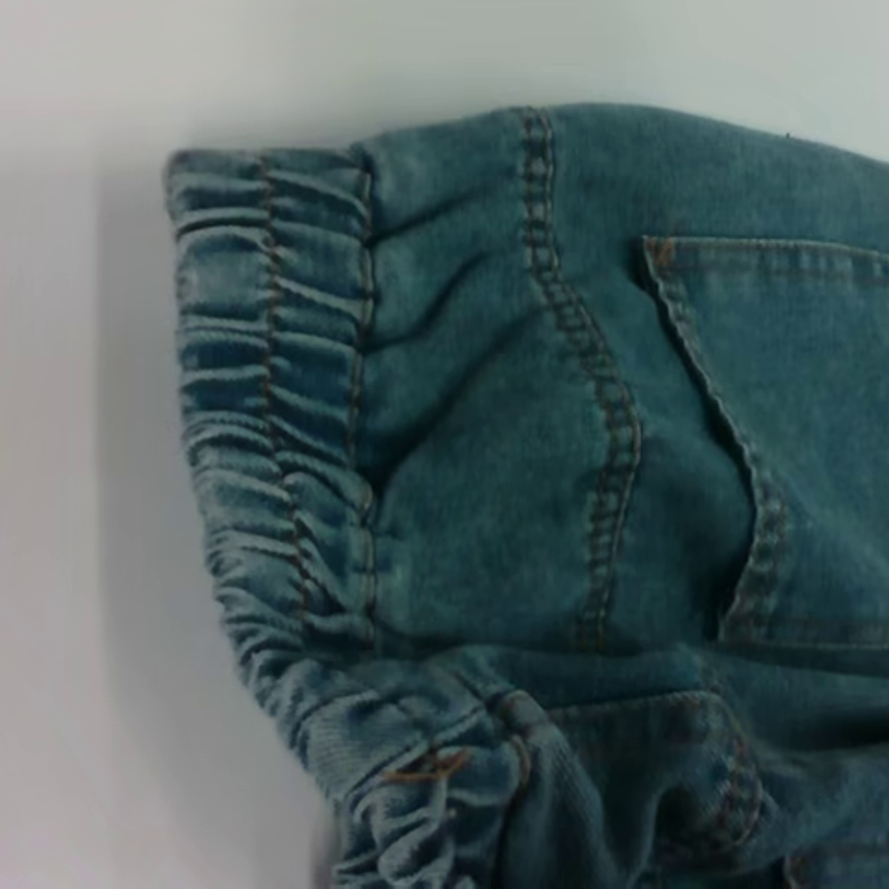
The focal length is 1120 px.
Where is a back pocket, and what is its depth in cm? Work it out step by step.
Position in the image: (819, 352)
Opposite edges: (803, 244), (884, 647)
Apparent span = √((884 - 803)² + (647 - 244)²) = 411 px
True span ≈ 12.0 cm
Distance = focal length · true span / apparent span = 1120 · 12.0 / 411 = 32.7 cm
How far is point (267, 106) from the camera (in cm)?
26.5
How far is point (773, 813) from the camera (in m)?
0.258
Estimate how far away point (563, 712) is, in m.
0.251
